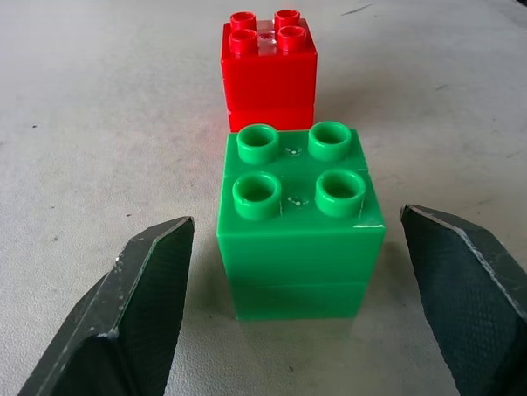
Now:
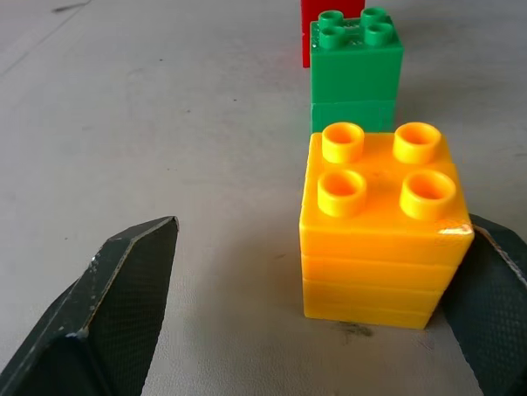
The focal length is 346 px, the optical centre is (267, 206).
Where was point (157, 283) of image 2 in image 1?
on the gripper
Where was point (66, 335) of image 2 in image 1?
on the gripper
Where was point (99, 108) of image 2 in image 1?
out of view
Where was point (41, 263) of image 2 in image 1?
out of view
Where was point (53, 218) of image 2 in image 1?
out of view
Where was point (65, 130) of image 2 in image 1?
out of view
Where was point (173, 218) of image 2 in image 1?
on the gripper
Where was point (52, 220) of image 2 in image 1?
out of view
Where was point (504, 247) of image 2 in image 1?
on the gripper
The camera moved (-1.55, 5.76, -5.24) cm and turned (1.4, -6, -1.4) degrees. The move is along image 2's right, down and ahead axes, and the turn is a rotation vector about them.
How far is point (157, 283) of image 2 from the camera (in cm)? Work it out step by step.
Match in image 1: it moves with the camera, so can't triangulate
Depth by eye ≈ 8.4 cm
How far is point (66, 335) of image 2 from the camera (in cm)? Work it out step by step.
Match in image 1: it moves with the camera, so can't triangulate
Depth by eye ≈ 5.5 cm
